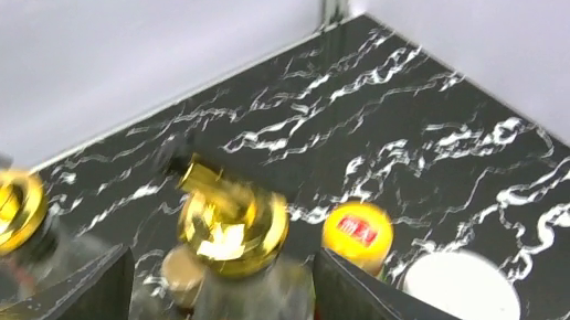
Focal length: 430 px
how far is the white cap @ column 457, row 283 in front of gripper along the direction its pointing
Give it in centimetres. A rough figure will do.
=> Approx. 3 centimetres.
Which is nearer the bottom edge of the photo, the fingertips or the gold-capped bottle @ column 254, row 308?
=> The gold-capped bottle @ column 254, row 308.
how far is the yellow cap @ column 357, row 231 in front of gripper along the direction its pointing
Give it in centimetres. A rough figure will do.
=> Approx. 4 centimetres.
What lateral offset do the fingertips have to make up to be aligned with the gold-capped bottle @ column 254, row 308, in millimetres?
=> Right by 14 millimetres.
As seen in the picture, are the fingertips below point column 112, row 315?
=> No.
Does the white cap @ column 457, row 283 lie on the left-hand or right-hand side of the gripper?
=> Right.
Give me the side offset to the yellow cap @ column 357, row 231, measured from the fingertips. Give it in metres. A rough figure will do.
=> Right by 0.07 metres.
